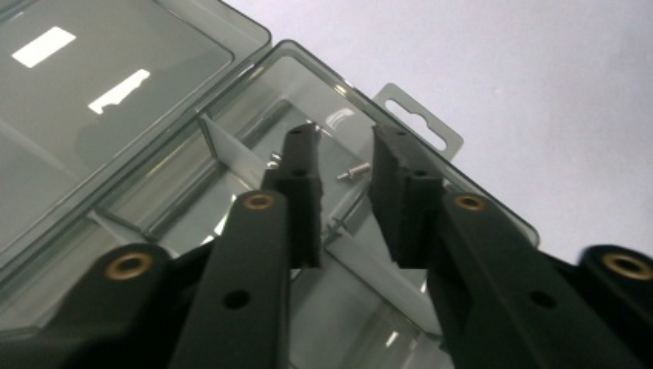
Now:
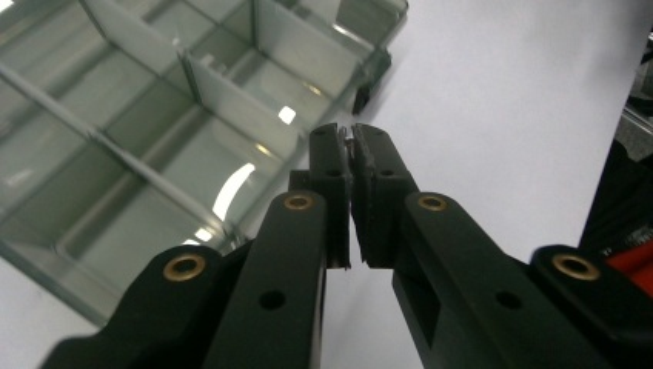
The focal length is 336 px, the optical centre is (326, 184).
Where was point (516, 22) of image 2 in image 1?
[639, 189]
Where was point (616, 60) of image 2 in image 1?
out of view
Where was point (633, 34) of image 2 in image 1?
out of view
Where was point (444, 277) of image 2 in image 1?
on the gripper
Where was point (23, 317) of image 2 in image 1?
out of view
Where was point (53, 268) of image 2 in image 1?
out of view
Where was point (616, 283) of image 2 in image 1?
on the gripper
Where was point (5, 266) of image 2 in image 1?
out of view
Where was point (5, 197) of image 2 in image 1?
out of view
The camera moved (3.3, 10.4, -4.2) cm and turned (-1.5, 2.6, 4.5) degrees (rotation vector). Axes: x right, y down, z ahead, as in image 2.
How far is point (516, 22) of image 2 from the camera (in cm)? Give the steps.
Match in image 1: (639, 189)
Lens distortion: small
Without the rotation = (639, 189) rotated by (1.5, -2.6, -4.5) degrees = (611, 157)
Shift in y = 157 - 22 = 135 px
Pixels from centre = 157 - 184 = -27 px
Depth = (focal length · move down - pixels from centre · move ahead) / shift = (336 · 10.4 - (-27) · (-4.2)) / 135 = (3494.4 - 113.4) / 135 = 3381 / 135 = 25.0 cm
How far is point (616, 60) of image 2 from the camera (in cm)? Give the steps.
Match in image 1: out of view, so can't triangulate
Depth ≈ 25.0 cm
